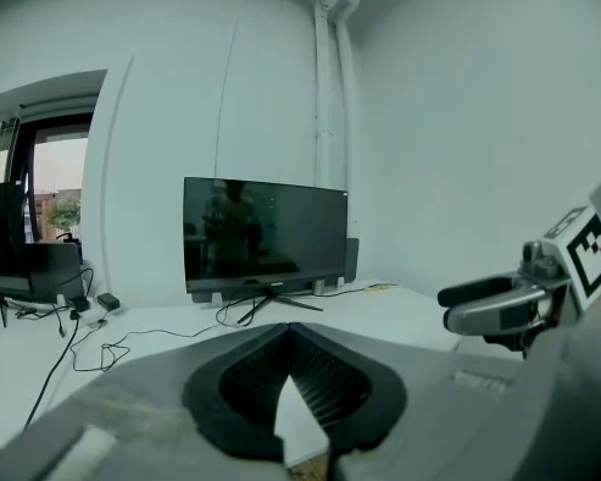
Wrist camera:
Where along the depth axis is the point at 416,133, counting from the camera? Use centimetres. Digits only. 79.8
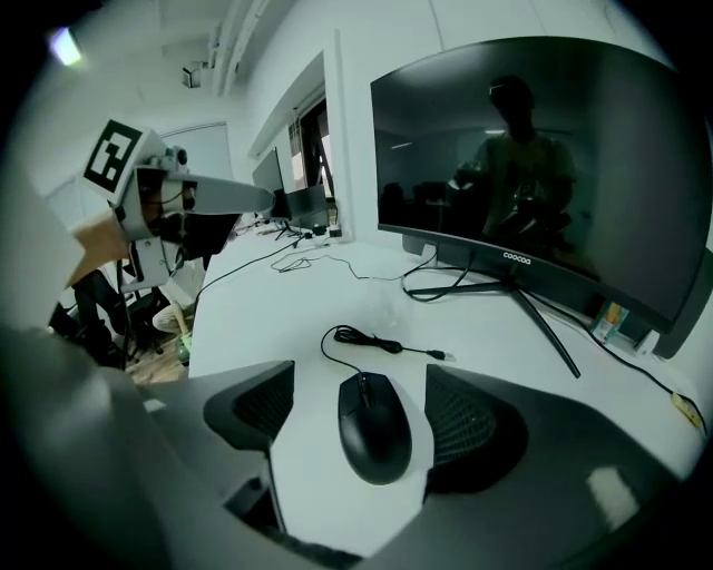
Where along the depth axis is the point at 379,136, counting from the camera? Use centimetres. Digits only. 29.7
